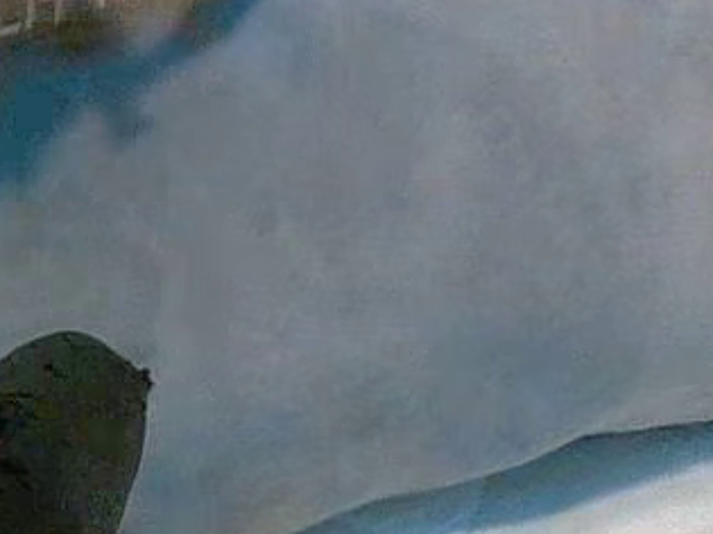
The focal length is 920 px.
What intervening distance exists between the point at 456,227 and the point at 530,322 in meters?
0.04

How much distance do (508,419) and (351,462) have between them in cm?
6.0

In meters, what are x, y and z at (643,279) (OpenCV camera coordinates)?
(0.108, 0.005, 0.340)

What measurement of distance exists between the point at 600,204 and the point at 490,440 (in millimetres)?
96

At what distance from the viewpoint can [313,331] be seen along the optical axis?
0.31m

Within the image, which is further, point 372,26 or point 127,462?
point 372,26

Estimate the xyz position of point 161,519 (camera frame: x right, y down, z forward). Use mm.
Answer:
(-65, 85, 305)

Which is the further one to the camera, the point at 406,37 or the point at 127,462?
the point at 406,37

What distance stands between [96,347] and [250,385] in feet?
0.69

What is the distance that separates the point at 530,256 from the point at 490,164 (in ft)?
0.12

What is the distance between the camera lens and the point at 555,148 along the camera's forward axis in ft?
1.09

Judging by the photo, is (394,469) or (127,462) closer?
(127,462)

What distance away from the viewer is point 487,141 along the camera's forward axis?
1.067ft

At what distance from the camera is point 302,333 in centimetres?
30.7

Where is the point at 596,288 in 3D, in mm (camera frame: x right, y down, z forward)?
(88, 8, 334)

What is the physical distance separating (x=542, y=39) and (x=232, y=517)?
0.21m

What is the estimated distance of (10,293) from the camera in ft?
1.00

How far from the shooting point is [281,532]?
32.5 centimetres

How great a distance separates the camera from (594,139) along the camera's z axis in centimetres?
33.7

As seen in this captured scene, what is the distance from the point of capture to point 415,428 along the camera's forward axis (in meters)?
0.33

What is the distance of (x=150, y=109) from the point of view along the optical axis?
12.19 inches
